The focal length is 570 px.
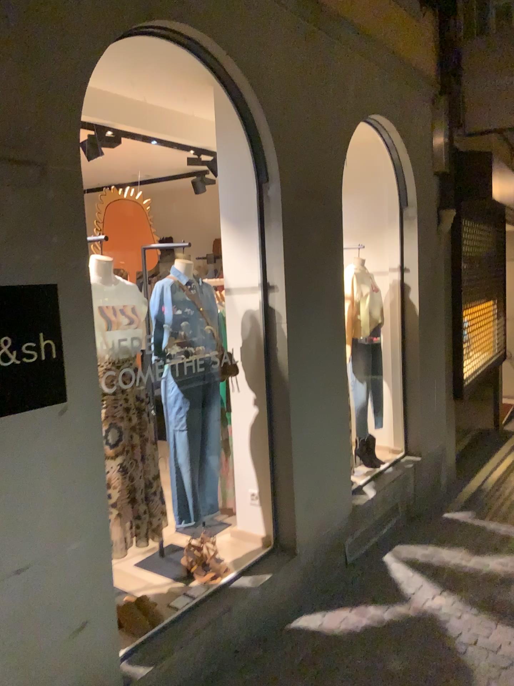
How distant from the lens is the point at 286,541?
10.5 ft

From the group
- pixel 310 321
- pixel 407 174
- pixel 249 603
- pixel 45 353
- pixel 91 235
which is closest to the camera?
pixel 45 353

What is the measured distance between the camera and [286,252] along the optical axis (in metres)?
3.12

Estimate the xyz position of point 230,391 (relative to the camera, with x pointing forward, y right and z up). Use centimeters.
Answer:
(323, -15, -32)

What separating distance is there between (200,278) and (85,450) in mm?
1273

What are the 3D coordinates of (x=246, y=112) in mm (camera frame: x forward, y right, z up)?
(2844, -48, 1110)

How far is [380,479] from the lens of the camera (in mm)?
4086

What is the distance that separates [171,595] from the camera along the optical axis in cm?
273

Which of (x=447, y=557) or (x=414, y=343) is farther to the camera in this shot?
(x=414, y=343)

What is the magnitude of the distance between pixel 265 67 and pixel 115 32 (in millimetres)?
963

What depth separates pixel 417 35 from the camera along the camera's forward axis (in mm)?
4570

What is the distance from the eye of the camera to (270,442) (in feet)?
10.5

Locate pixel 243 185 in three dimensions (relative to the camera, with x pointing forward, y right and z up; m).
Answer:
(3.12, -0.07, 0.82)

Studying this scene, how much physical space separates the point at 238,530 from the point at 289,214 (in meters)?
1.89

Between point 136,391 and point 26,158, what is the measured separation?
1.08 metres

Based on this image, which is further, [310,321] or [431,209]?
[431,209]

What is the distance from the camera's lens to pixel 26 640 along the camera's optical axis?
184 cm

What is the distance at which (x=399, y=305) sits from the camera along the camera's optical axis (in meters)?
4.75

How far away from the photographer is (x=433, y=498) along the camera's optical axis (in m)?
4.85

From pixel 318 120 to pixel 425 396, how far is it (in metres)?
2.54

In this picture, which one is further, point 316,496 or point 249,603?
point 316,496

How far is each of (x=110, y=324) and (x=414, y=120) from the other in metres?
3.30

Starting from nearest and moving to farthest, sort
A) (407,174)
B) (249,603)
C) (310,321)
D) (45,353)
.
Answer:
1. (45,353)
2. (249,603)
3. (310,321)
4. (407,174)
